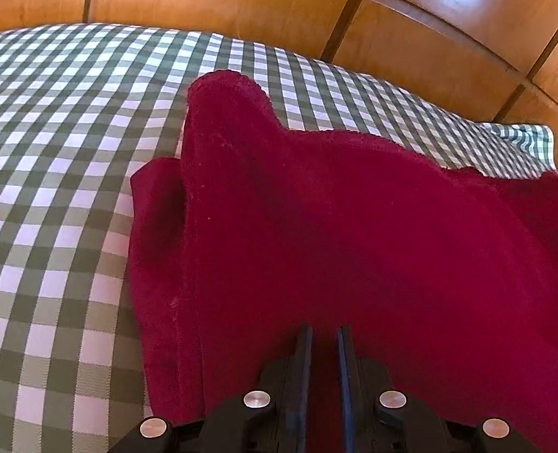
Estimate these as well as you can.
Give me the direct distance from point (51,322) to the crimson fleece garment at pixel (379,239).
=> approximately 160 millimetres
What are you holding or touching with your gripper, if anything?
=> Possibly the dark red fabric
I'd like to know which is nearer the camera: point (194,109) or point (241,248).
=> point (241,248)
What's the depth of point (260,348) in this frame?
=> approximately 109 millimetres
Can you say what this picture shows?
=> A dark red piece of fabric lies on a checked cloth, with dark gripper parts visible at the bottom edge.
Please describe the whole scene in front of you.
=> A large piece of dark red cloth, possibly a garment, covers much of the view and rests on a green-grey and white checked fabric. Brown wooden-looking panels are visible along the top. Dark gripper parts with round, light-coloured metallic fasteners show at the bottom.
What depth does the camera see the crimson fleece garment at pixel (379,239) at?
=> approximately 159 millimetres
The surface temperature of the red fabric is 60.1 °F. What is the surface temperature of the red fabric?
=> The surface temperature of the red fabric is 60.1 °F.
